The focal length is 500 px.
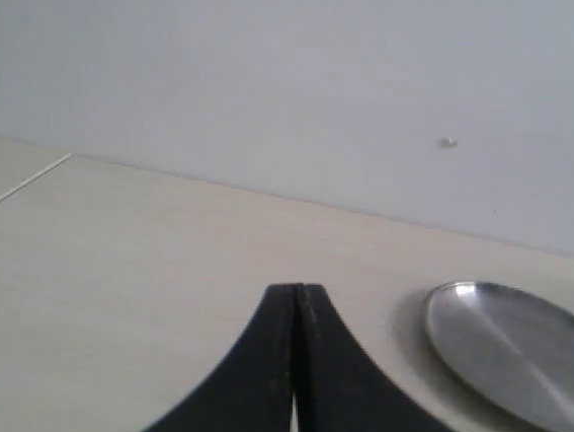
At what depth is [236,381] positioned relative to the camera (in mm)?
77

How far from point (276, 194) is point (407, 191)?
18.5cm

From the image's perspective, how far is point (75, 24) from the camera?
63.6 cm

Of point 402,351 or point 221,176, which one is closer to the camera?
point 402,351

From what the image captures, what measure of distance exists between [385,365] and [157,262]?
245 mm

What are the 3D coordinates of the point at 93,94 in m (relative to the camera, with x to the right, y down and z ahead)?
(-0.263, -0.165, 0.679)

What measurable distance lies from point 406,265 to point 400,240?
61mm

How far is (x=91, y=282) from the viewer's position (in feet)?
1.549

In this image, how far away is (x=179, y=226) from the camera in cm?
59.1

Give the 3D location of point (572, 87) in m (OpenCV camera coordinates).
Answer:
(0.350, -0.157, 0.604)

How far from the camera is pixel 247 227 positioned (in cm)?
61.8

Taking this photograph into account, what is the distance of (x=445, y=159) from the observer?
0.667m

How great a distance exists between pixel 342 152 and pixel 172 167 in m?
0.245

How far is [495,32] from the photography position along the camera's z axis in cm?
58.4

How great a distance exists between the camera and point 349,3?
586mm

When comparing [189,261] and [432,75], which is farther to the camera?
[432,75]

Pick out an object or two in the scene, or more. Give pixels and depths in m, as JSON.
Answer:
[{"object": "plate", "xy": [518, 358], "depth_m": 0.482}]

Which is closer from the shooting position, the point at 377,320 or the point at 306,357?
the point at 306,357
